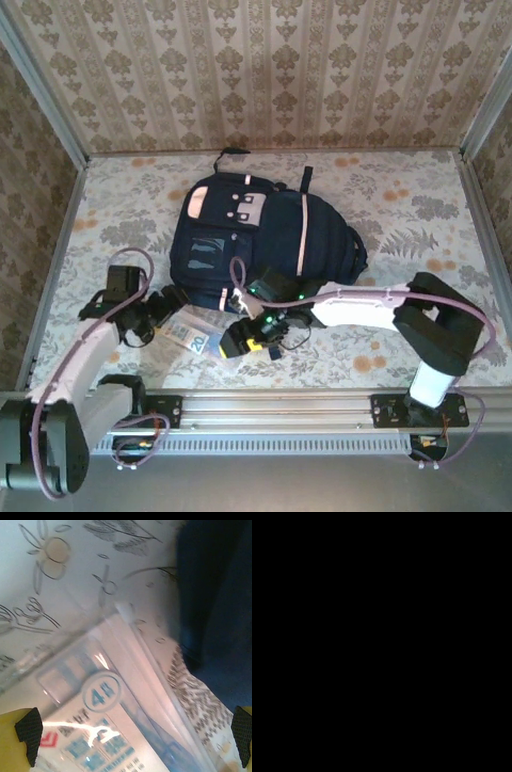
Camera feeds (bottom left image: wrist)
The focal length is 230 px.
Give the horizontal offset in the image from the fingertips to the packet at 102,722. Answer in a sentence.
The lateral shift required before the jaws line up with the packet at 102,722 is 0.8 in left.

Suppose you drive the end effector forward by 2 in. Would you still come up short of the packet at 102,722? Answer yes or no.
no

